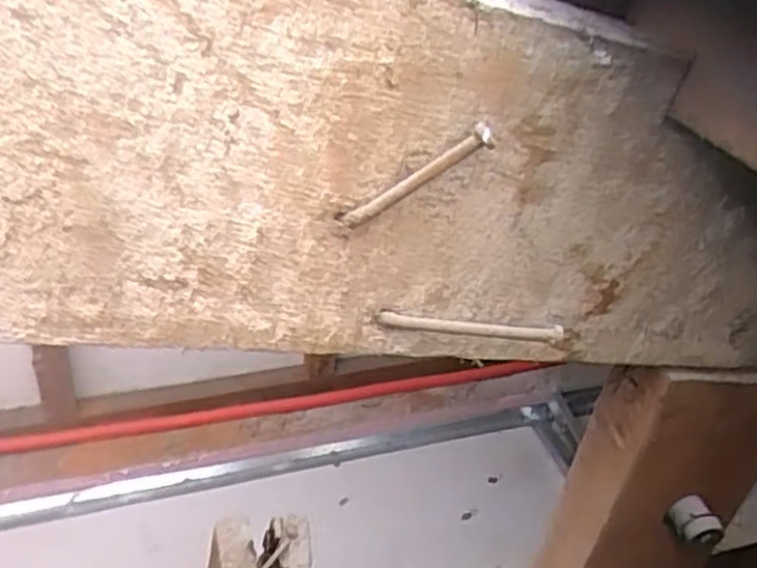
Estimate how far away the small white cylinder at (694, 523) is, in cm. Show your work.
Edges: (675, 501), (715, 545)
Actual span ≈ 3.7 cm
Span in pixels = √((715 − 675)² + (545 − 501)²) = 59 px
Focal length ≈ 780 px
Distance from the camera = focal length × actual span ÷ span in pixels = 780 × 3.7 ÷ 59 = 48.9 cm
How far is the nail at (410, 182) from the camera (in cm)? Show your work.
Edges: (347, 228), (491, 131)
Actual span ≈ 6.2 cm
Span in pixels = √((491 − 347)² + (228 − 131)²) = 174 px
Distance from the camera = focal length × actual span ÷ span in pixels = 780 × 6.2 ÷ 174 = 27.8 cm
